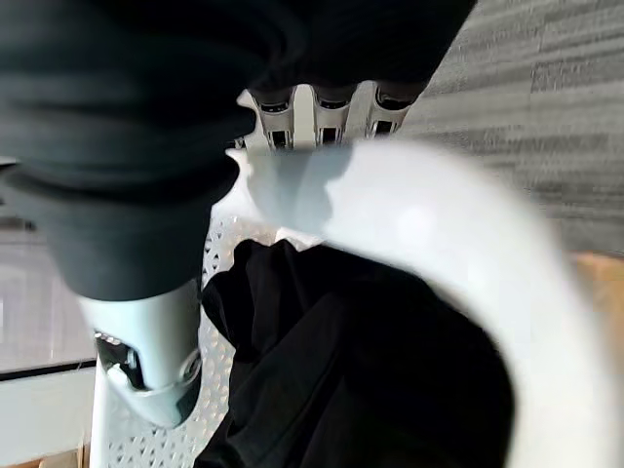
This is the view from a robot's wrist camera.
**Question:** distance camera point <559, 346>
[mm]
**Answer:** 70

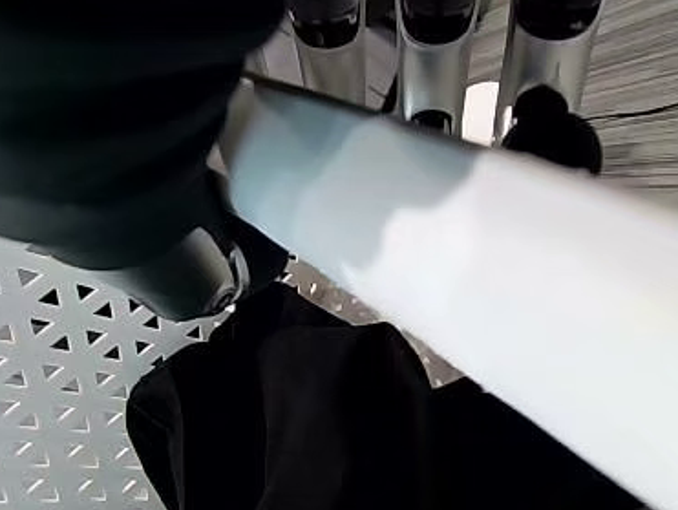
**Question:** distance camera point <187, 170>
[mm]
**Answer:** 75

